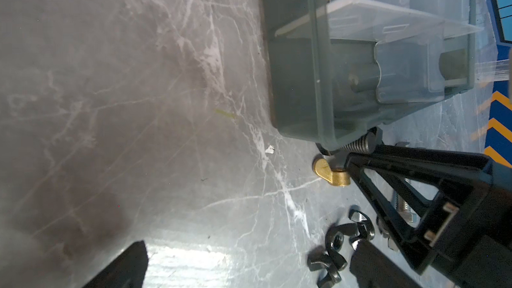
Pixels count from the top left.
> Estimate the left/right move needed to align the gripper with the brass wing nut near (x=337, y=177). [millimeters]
right: 73 mm
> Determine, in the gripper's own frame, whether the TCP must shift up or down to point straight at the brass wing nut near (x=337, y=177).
down
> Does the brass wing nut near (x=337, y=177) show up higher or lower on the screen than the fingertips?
higher
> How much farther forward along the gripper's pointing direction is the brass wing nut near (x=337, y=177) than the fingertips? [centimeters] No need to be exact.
around 8 cm
